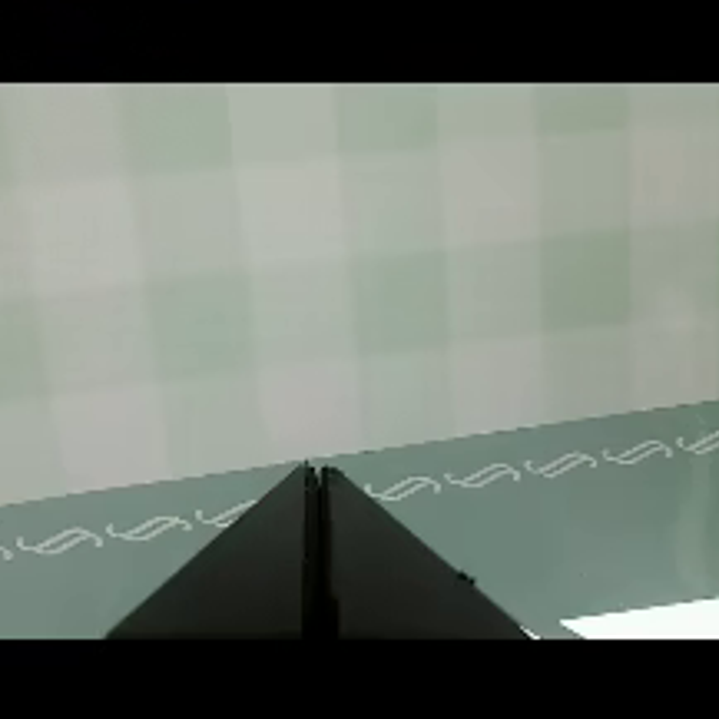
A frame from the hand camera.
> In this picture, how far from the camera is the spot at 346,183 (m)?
0.305
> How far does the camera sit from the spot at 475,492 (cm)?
33.9
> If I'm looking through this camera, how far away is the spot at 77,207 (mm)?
288
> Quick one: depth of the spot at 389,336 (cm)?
31.9
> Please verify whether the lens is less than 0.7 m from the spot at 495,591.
yes
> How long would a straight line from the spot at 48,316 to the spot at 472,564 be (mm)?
202
